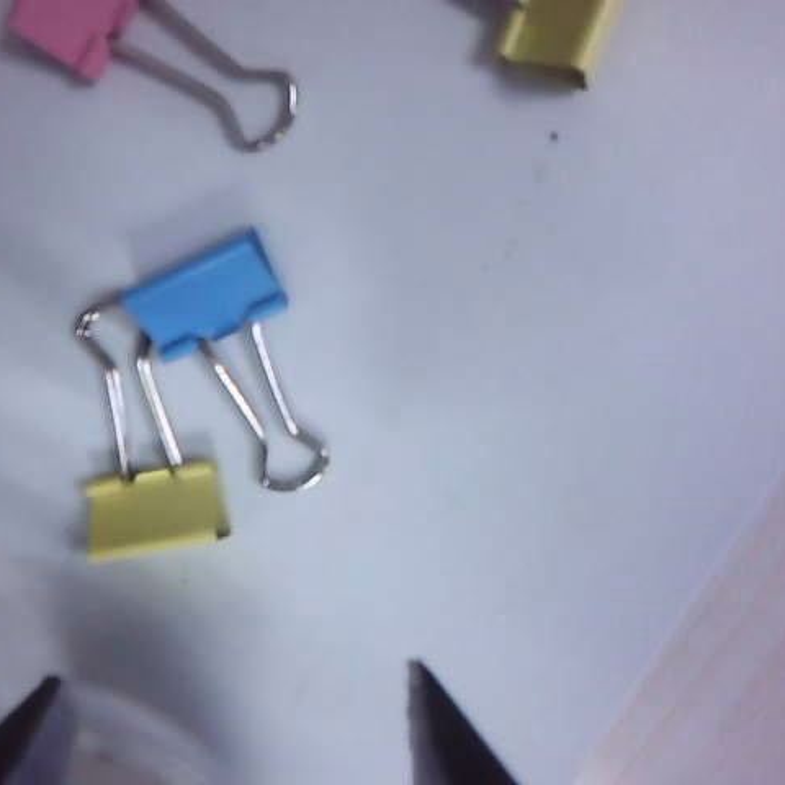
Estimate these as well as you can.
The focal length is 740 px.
**Please report the distance between the lens and the yellow clip near (555, 36).**
about 11.7 centimeters

**Please report the distance between the lens and the blue clip near (224, 287).**
about 13.0 centimeters

**you need to point at the yellow clip near (555, 36) - up or down in your camera picture?**
up

**Give the lateral move that would center the gripper on the blue clip near (224, 287).**
left 0.6 centimeters

**am i left of the yellow clip near (555, 36)**
yes

